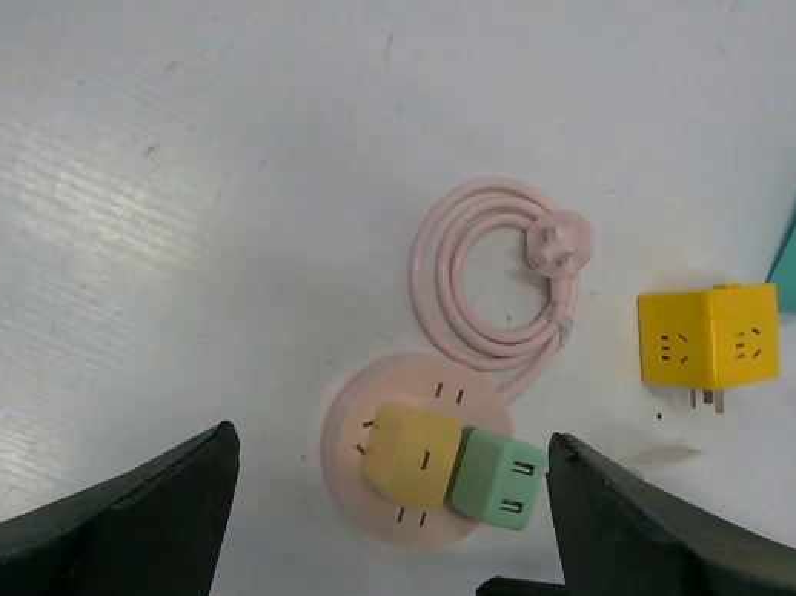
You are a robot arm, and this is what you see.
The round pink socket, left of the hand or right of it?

Right

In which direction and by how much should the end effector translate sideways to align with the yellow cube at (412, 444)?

0.4 cm to the right

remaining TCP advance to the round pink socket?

~11.0 cm

